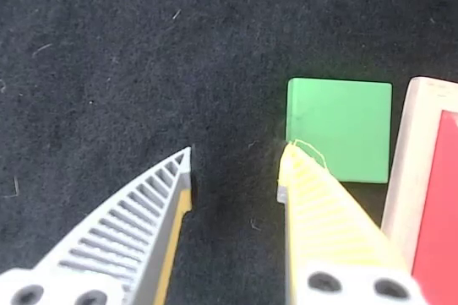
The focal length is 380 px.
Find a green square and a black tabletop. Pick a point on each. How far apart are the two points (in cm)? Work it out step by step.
Green square: pixel (340, 127), depth ≈ 13.1 cm
Black tabletop: pixel (83, 6), depth ≈ 13.8 cm
Gap in the image plane ≈ 10.0 cm
Depth gap = 13.8 - 13.1 = 0.7 cm
Distance = sqrt(gap in the image plane^2 + depth gap^2) = sqrt(10.0^2 + 0.7^2) = 10.0 cm
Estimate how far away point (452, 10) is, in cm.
14.1
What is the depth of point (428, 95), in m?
0.135
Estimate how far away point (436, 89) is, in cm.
13.6
